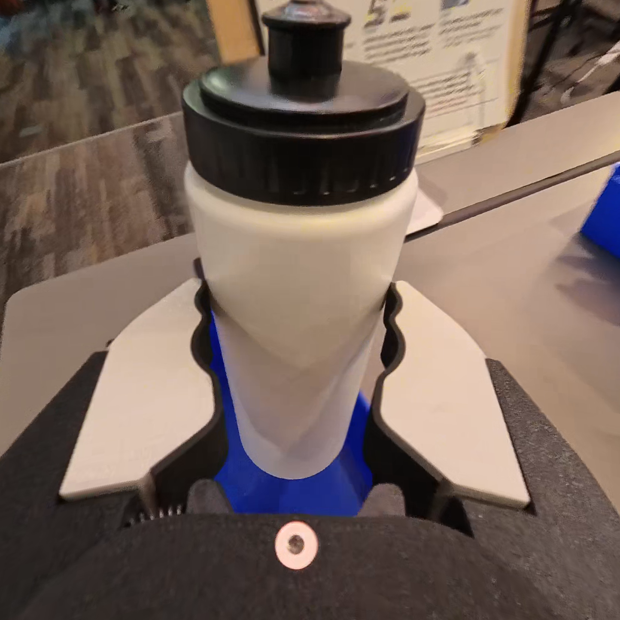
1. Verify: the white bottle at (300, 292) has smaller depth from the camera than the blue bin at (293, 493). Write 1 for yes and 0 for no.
1
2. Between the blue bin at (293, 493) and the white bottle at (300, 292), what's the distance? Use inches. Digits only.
11.7
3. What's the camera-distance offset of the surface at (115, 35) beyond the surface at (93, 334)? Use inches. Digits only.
126.6
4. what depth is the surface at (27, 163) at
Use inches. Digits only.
86.0
